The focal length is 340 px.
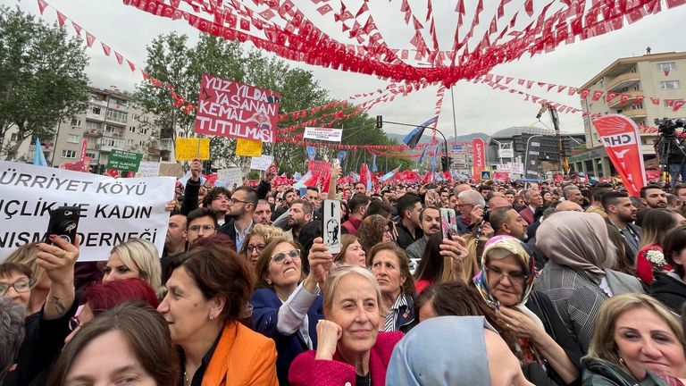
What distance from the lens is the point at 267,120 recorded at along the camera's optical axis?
7.11 m

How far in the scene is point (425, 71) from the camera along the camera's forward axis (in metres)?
7.39

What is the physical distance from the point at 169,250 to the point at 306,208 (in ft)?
7.26

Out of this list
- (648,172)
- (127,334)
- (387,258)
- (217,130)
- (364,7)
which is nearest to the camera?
(127,334)

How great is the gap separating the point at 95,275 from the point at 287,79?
28582mm

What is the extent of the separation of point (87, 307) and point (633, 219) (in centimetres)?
686

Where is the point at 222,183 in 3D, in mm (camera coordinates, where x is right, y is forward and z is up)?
(-3990, 11195, 311)

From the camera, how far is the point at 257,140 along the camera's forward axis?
6922 mm

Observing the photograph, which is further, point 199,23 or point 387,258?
point 199,23

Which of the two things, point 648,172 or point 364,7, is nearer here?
point 364,7

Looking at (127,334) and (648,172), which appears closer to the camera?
(127,334)

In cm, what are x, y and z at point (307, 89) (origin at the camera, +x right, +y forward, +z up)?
(-336, 3209, 982)

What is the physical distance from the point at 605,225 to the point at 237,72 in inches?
1001

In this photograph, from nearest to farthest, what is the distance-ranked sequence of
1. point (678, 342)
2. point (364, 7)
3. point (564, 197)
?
point (678, 342) < point (364, 7) < point (564, 197)

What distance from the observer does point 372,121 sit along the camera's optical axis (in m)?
53.7

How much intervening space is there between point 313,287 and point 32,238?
294 cm

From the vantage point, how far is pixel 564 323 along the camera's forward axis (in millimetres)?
2141

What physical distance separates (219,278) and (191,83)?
2512 cm

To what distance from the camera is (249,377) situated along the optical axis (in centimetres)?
176

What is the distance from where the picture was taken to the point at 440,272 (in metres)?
3.34

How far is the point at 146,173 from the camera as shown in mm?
12484

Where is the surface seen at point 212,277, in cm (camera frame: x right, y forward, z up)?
(-78, 200, -50)

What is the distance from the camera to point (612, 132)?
7258 mm
